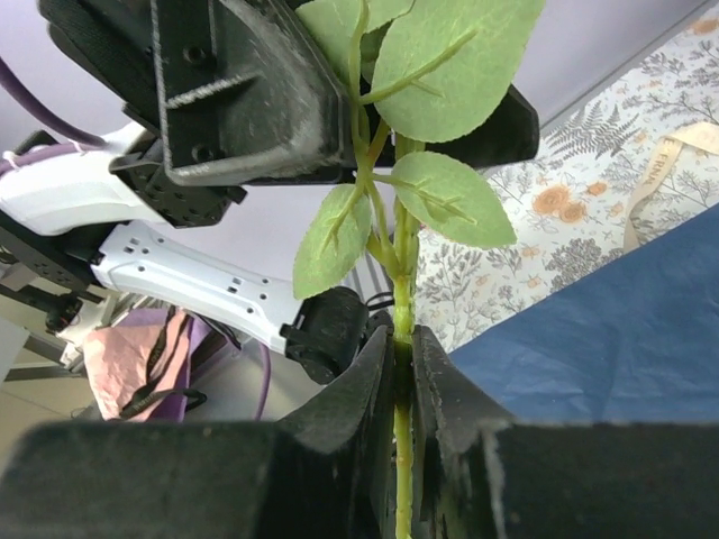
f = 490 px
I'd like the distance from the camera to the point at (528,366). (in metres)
The camera is 0.436m from the point at (528,366).
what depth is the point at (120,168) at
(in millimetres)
Approximately 318mm.
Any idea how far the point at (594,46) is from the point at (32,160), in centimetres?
Around 71.4cm.
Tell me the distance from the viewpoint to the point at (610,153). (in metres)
0.546m.
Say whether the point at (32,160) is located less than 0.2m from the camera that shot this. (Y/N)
N.
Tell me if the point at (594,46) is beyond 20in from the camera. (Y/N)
Y.
